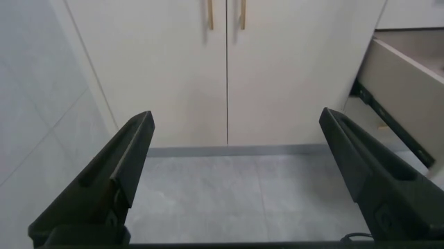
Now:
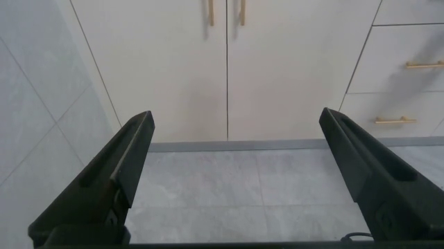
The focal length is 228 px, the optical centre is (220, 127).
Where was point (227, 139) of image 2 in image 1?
[227, 144]
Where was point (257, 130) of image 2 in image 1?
[257, 135]
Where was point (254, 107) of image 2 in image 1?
[255, 112]
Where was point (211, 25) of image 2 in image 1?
[210, 29]
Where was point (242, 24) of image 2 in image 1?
[242, 28]
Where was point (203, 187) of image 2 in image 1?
[203, 193]
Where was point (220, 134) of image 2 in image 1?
[220, 138]
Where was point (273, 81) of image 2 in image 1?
[274, 86]
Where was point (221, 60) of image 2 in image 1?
[221, 64]
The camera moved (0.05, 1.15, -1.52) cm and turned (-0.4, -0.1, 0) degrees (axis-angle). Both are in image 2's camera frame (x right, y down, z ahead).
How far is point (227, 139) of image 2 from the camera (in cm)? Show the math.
Match in image 1: (227, 144)
Lens distortion: small
With the camera's turn undone = (227, 144) rotated by (0.4, 0.1, 0) degrees = (227, 142)
Shift in y = 142 - 139 = 3 px, too small to triangulate
Depth ≈ 92.5 cm
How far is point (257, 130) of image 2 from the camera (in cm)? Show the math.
Match in image 1: (257, 135)
Lens distortion: small
With the camera's turn undone = (257, 135) rotated by (0.4, 0.1, 0) degrees = (257, 133)
Shift in y = 133 - 130 = 3 px, too small to triangulate
Depth ≈ 89.5 cm
